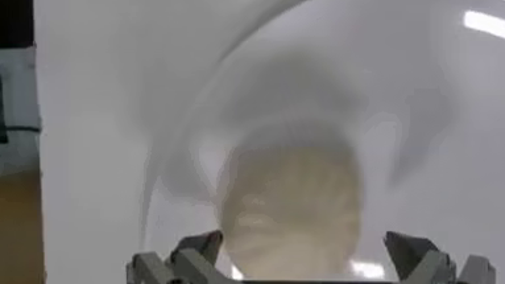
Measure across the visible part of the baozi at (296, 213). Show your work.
Real size ≈ 8.2 cm
Endpoints: (220, 213), (359, 213)
Size in the image = 359 − 220 = 139 px
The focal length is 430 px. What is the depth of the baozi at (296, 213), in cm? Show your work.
Distance = focal length × real size / size in the image = 430 × 8.2 / 139 = 25.4 cm
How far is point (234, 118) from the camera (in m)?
0.256
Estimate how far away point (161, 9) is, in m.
0.264
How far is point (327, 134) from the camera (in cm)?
26.1
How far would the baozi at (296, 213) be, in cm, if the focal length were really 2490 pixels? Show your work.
Distance = focal length × real size / size in the image = 2490 × 8.2 / 139 = 146.9 cm
